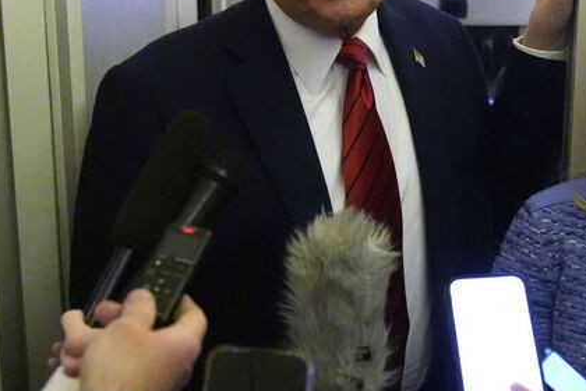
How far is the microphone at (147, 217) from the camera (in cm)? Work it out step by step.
Edges: (182, 114), (90, 320)
Physical size parallel to the image plane ≈ 20.8 cm
Apparent size = √((182 − 90)² + (320 − 114)²) = 226 px
Focal length ≈ 1120 px
Distance = focal length × physical size / apparent size = 1120 × 20.8 / 226 = 103.1 cm
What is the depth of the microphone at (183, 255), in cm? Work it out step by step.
Edges: (224, 167), (154, 326)
Physical size parallel to the image plane ≈ 15.3 cm
Apparent size = √((224 − 154)² + (326 − 167)²) = 174 px
Distance = focal length × physical size / apparent size = 1120 × 15.3 / 174 = 98.5 cm
